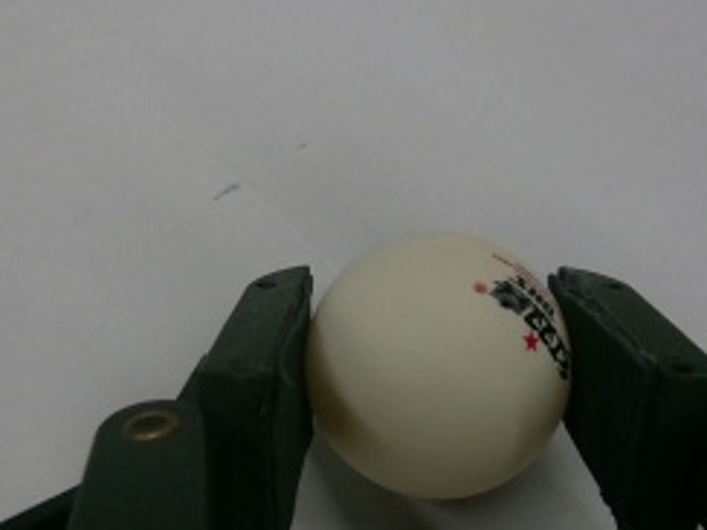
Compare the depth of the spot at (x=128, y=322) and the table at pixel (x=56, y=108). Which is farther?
the table at pixel (x=56, y=108)
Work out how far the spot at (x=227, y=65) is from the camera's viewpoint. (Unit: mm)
146 millimetres
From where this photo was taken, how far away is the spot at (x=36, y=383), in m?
0.113 metres
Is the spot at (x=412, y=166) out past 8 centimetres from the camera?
yes
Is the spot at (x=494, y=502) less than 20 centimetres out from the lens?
yes
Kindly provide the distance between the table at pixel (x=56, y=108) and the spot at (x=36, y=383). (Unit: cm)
6.1 centimetres
